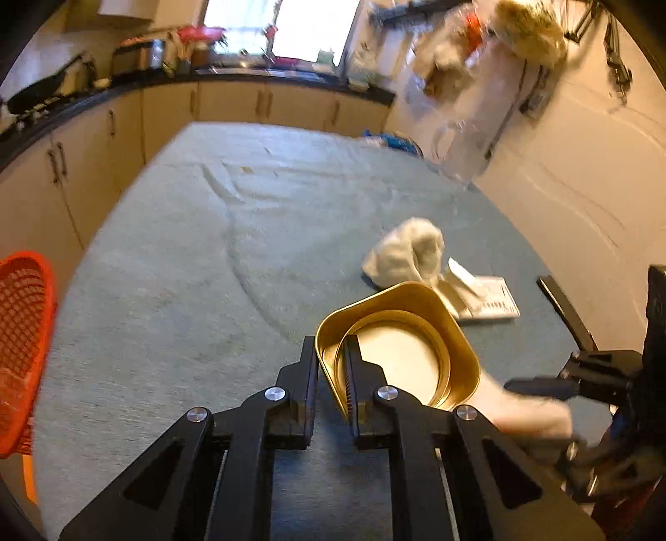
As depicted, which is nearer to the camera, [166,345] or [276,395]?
[276,395]

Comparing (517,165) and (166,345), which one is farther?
(517,165)

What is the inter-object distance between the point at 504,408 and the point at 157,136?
1684 millimetres

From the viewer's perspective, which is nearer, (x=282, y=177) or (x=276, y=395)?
(x=276, y=395)

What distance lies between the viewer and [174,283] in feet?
0.524

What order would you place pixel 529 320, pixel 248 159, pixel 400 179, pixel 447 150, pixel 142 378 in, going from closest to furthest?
1. pixel 142 378
2. pixel 529 320
3. pixel 248 159
4. pixel 400 179
5. pixel 447 150

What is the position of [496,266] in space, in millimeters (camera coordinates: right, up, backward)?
(234, 16, -308)

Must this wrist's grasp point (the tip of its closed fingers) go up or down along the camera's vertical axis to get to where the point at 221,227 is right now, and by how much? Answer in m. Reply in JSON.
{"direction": "up", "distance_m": 0.081}

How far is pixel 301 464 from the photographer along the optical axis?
106 millimetres

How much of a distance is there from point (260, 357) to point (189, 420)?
82 mm

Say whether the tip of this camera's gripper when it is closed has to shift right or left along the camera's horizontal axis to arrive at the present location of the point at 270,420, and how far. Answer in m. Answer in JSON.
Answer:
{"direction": "left", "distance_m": 0.019}

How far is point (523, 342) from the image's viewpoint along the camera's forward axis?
21.5 centimetres

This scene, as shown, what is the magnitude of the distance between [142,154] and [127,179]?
0.229 meters

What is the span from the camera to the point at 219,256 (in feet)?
0.619

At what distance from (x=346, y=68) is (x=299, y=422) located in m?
1.949

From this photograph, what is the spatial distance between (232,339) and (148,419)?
74mm

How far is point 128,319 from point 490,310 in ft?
1.000

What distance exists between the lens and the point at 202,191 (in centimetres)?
24.5

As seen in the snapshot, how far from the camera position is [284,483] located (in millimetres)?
96

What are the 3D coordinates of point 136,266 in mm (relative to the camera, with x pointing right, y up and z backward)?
(-152, 9, -157)

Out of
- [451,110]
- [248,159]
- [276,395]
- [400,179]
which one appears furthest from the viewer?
[451,110]

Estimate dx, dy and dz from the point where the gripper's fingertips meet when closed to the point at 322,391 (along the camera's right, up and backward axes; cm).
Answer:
(-0.5, -3.3, -1.0)

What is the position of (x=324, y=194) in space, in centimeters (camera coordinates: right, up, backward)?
(-0.9, 10.2, -30.1)

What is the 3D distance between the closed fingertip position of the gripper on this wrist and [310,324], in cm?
4.2

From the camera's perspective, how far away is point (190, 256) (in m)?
0.181

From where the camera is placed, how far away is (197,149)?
0.321 m

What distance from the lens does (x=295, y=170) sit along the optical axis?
0.330m
